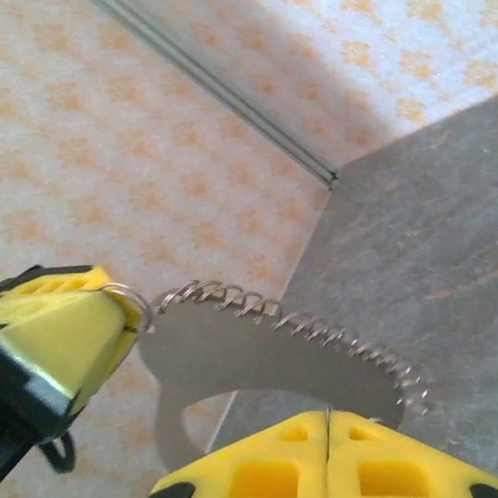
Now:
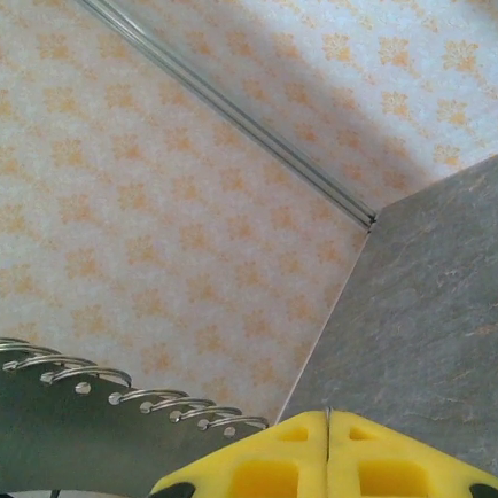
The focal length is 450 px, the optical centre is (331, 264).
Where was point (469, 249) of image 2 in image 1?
[431, 209]
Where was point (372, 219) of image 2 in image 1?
[333, 176]
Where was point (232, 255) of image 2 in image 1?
[188, 215]
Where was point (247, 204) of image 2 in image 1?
[202, 161]
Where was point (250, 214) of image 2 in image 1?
[206, 171]
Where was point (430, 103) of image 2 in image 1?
[393, 54]
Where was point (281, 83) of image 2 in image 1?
[234, 27]
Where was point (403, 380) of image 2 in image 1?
[364, 343]
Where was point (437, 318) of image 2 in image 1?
[398, 280]
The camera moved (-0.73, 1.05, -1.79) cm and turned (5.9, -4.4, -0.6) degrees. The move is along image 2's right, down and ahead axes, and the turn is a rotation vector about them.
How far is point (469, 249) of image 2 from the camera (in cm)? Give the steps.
Same point in image 1: (431, 209)
Lens distortion: small
With the camera's turn undone = (431, 209) rotated by (-5.9, 4.4, 0.6) degrees = (467, 256)
Disparity in y = 256 - 249 = 7 px, too small to triangulate
Depth: about 60.6 cm
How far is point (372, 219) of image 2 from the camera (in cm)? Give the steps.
Same point in image 1: (333, 176)
Lens distortion: small
With the camera's turn undone = (333, 176) rotated by (-5.9, 4.4, 0.6) degrees = (368, 223)
Disparity in x = 368 - 372 = -4 px, too small to triangulate
Depth: about 100.2 cm
